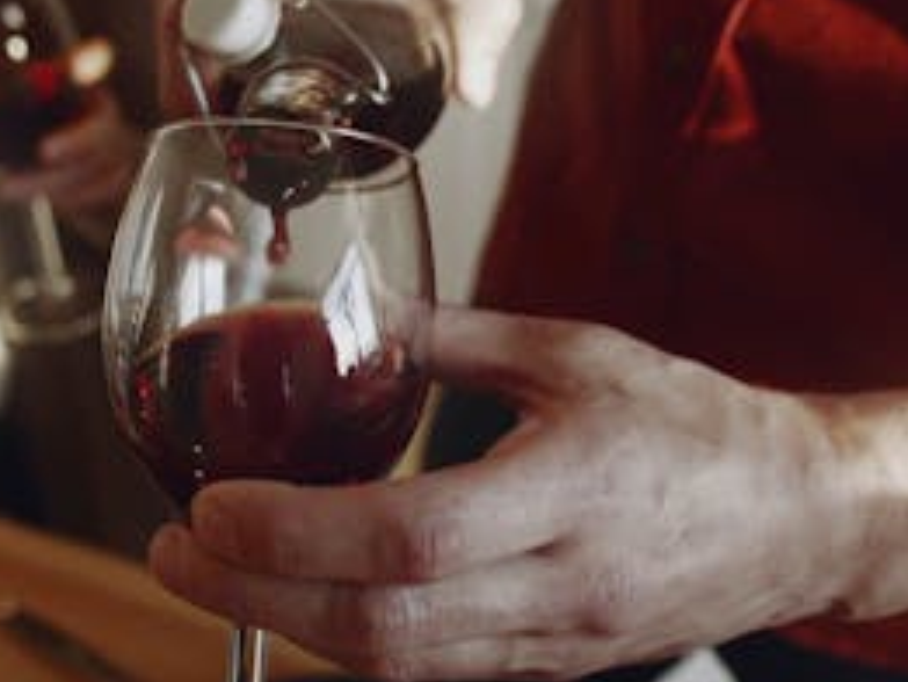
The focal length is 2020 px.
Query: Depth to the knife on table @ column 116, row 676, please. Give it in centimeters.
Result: 73.6
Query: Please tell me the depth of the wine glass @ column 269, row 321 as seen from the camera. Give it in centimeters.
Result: 58.0
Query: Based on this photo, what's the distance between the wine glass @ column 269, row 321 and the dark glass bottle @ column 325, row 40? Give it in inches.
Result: 3.8
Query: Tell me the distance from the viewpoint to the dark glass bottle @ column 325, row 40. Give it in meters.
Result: 0.623
